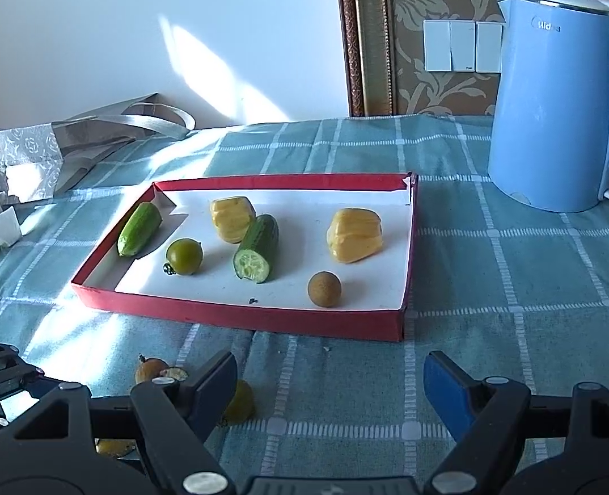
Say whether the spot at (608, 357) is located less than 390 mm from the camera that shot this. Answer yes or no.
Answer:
Yes.
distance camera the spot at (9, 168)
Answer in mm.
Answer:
About 590 mm.
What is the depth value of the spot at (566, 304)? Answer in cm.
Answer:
About 30.4 cm.
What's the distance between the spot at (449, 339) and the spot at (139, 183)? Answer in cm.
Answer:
About 47.0 cm.
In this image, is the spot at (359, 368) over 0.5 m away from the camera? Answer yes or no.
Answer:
No.
